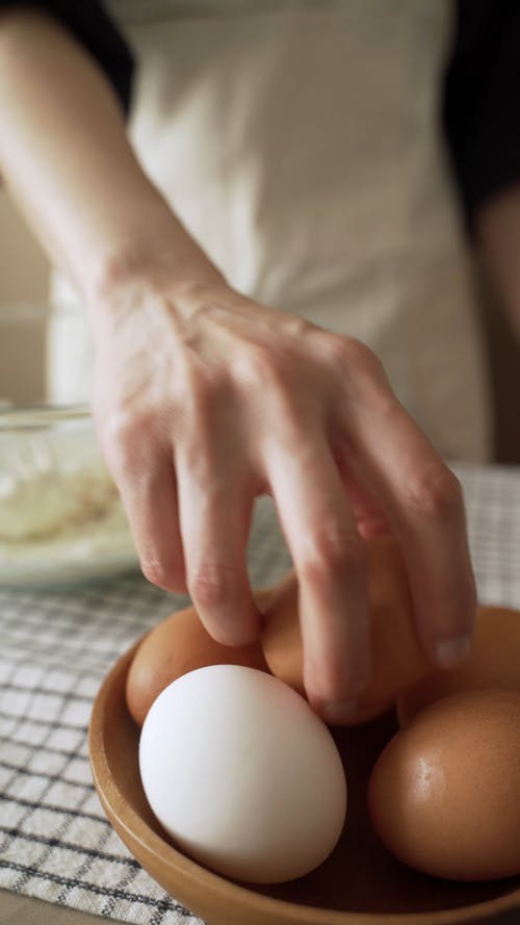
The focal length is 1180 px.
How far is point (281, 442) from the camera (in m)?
0.28
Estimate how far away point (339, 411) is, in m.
0.29
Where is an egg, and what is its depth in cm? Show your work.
Position in the image: (243, 773)
Opposite edges: (171, 684), (314, 867)
Size in the image = √((314 - 171)² + (867 - 684)²) = 232 px
Physical size ≈ 5.7 cm
Distance from the camera = focal length × physical size / size in the image = 1180 × 5.7 / 232 = 29.0 cm
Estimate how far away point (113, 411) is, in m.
0.30
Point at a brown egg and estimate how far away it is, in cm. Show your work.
Position in the image: (383, 624)
Opposite edges: (262, 645), (412, 624)
Size in the image = √((412 - 262)² + (645 - 624)²) = 151 px
Physical size ≈ 4.0 cm
Distance from the camera = focal length × physical size / size in the image = 1180 × 4.0 / 151 = 31.3 cm
